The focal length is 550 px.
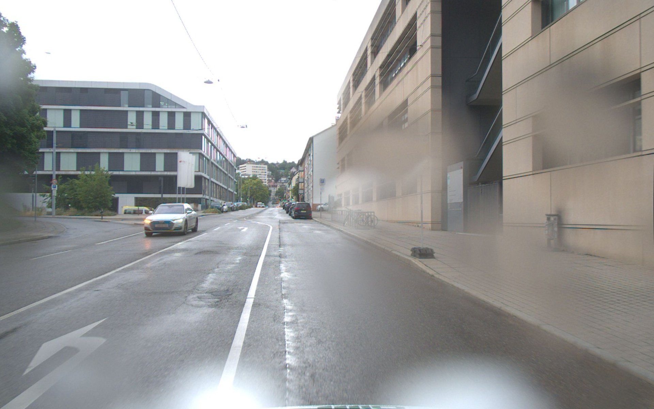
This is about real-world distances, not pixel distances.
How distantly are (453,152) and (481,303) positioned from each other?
79.7 feet

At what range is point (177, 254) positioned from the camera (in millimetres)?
16547

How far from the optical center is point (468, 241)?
63.0 feet

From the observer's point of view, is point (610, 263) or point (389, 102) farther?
point (389, 102)

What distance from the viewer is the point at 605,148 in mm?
14884

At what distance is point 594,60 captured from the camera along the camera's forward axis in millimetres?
14449

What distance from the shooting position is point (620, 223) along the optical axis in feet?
43.7

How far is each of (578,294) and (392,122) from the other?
32.8 metres

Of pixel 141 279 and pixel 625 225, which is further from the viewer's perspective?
pixel 625 225

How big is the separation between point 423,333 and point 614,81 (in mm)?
10124

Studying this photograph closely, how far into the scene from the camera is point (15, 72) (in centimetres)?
3044

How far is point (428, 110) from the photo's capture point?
3051cm

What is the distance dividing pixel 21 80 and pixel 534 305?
107 ft

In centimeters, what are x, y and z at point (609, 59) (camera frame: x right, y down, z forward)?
(695, -340, 1380)

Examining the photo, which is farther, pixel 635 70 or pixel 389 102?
pixel 389 102

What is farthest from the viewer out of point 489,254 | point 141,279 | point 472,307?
point 489,254

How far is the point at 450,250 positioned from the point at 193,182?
224ft

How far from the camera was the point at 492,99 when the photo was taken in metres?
30.4

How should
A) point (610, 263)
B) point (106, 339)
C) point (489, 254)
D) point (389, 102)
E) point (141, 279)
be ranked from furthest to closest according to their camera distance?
point (389, 102) > point (489, 254) > point (610, 263) > point (141, 279) > point (106, 339)

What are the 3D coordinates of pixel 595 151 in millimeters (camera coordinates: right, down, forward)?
(7382, -1332, 15418)

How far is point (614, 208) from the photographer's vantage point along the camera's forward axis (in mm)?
13542

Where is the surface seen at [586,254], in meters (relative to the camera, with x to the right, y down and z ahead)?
(6.55, 1.31, 14.15)

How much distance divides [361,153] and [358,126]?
3.30 metres
